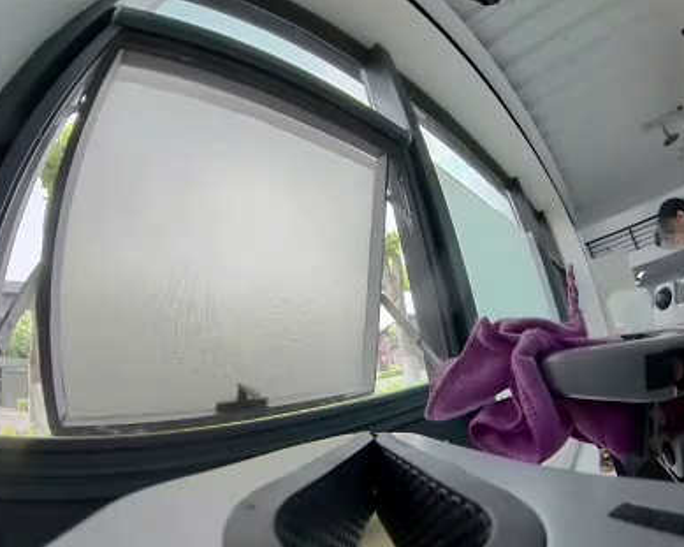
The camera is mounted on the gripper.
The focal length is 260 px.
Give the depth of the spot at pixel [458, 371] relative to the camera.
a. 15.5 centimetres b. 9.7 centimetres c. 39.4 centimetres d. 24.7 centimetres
a
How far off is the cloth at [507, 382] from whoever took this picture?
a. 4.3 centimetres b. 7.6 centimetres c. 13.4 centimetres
c
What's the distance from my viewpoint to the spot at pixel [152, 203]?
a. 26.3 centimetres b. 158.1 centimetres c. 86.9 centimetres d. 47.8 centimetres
d
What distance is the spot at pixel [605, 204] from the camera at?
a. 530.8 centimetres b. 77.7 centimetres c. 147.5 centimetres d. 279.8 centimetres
d
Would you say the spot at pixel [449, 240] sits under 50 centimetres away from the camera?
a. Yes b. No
b
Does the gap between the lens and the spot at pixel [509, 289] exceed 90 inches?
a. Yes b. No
b
